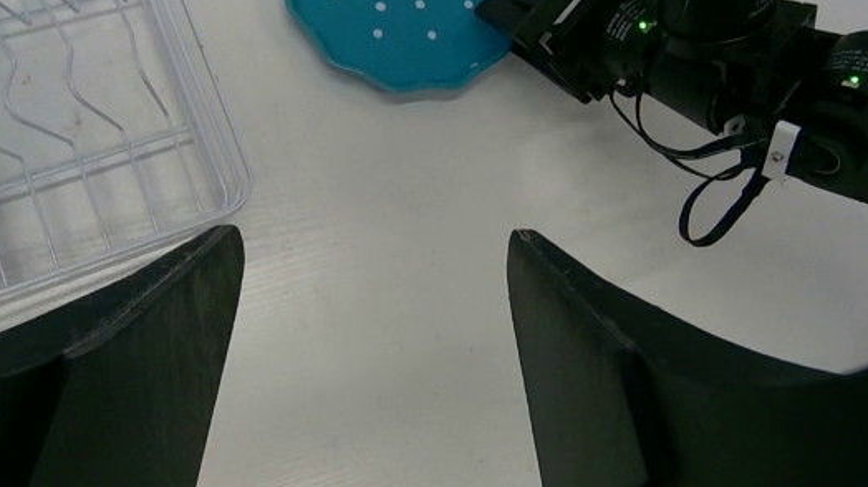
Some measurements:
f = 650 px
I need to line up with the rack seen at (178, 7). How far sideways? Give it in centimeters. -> 15.8 centimeters to the left
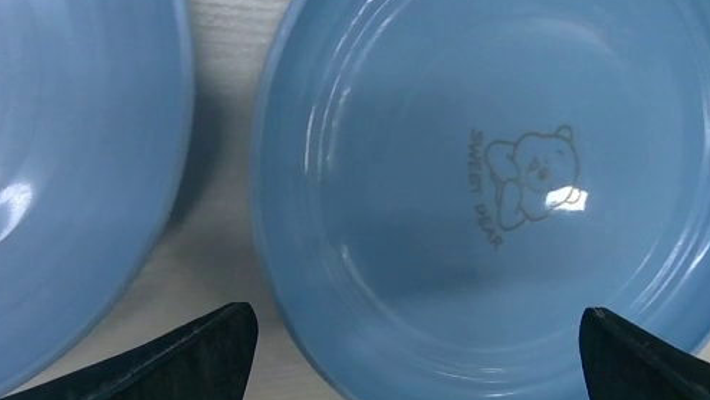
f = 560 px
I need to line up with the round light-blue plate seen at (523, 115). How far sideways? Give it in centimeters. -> 3.5 centimeters to the right
